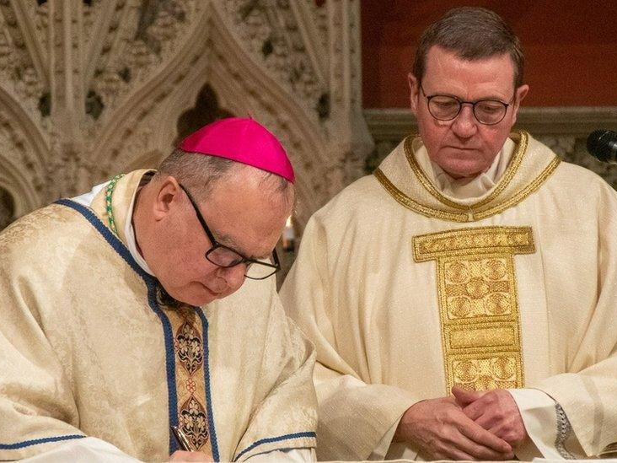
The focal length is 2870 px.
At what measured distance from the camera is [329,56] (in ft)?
40.3

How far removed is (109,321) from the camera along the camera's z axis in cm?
752

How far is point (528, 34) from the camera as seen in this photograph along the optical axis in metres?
13.0

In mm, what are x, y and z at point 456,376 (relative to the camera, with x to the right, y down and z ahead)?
(469, 460, 9109)

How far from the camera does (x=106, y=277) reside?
7582 mm

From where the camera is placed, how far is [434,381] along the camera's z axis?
911 cm

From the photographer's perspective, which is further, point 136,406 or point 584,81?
point 584,81

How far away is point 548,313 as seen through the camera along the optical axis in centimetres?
917

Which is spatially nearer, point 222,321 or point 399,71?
point 222,321

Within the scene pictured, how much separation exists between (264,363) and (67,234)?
2.61ft

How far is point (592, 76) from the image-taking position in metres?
13.0

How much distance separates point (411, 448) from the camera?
28.6 ft

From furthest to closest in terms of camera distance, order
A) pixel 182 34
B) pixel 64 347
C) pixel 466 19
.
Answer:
pixel 182 34, pixel 466 19, pixel 64 347

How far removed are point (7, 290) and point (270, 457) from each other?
2.89ft

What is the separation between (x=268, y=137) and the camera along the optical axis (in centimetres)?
760

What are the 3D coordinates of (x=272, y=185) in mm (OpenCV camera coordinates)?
(-90, -115, 7246)

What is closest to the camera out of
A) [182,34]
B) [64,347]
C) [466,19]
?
[64,347]

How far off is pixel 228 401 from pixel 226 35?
457cm

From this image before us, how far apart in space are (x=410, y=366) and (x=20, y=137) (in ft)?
10.7

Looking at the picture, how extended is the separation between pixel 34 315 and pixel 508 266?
2423mm

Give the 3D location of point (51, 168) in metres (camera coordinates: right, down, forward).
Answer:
(-1.06, -0.26, 11.87)

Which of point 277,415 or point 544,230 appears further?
point 544,230

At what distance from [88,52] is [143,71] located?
26 centimetres
